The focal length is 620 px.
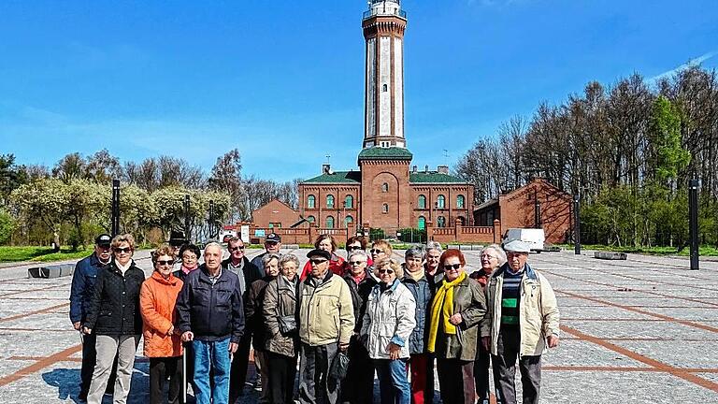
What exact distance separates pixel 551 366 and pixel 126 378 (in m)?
4.95

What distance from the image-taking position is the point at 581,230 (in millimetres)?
56188

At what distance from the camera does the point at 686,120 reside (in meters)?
46.8

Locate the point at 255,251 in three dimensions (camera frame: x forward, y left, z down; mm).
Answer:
(44031, 7364, 3499)

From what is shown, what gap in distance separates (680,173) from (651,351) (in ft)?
150

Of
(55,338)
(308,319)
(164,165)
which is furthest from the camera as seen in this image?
(164,165)

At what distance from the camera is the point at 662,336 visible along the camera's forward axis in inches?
384

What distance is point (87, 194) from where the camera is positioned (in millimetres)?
36844

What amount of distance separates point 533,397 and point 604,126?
5154 centimetres

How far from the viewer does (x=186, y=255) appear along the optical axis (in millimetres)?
6043

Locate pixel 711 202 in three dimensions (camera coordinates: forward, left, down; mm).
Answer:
(43094, -24620, 33)

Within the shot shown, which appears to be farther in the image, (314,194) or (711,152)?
(314,194)

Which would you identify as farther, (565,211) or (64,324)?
(565,211)

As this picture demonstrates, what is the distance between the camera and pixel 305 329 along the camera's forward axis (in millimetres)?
5641

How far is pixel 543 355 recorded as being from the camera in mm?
8289

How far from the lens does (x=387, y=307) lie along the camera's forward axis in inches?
214

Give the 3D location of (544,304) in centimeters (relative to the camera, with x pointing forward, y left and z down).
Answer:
(545, -164, 90)

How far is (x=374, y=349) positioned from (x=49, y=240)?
1981 inches

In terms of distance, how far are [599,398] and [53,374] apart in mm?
6057

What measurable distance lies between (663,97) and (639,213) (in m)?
9.08

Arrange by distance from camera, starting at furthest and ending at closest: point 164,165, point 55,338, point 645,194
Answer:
point 164,165
point 645,194
point 55,338

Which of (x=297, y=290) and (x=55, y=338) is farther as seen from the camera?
(x=55, y=338)

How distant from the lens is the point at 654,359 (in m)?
8.02
